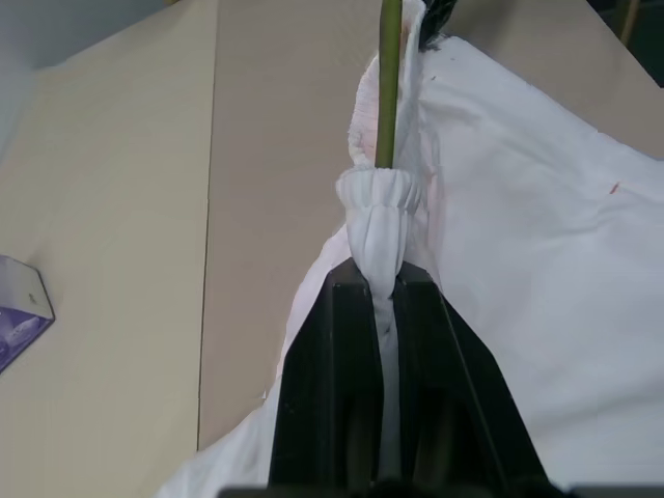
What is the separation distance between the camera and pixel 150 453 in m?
0.28

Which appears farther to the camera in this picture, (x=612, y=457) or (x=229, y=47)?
(x=229, y=47)

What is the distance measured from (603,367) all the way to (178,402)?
265mm

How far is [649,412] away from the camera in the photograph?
19.0 cm

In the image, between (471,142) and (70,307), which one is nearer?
(471,142)

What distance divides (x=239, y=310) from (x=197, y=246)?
0.08 meters

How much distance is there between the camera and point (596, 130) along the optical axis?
0.26m

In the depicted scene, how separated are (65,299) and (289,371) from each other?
0.42 meters

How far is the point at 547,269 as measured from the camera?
23.6 cm

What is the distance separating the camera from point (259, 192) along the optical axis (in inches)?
14.07

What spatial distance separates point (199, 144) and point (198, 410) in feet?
0.88

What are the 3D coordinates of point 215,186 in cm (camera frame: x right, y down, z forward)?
(-10.8, -6.4, 38.3)

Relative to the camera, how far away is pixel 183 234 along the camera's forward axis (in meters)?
0.37

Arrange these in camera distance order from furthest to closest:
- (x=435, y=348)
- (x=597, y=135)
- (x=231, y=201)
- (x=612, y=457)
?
1. (x=231, y=201)
2. (x=597, y=135)
3. (x=612, y=457)
4. (x=435, y=348)

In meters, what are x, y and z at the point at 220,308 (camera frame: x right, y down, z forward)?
(-0.085, 0.042, 0.314)

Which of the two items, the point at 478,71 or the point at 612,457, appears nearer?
the point at 612,457

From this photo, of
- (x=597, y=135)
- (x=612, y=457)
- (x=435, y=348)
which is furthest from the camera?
(x=597, y=135)

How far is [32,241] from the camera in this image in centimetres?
46.2

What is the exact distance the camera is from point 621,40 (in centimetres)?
29.4

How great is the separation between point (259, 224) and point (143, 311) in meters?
0.12

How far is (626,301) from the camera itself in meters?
0.21

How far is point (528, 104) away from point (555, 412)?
0.19 meters

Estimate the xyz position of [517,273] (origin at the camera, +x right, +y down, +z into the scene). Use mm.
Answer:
(111, 12, 240)
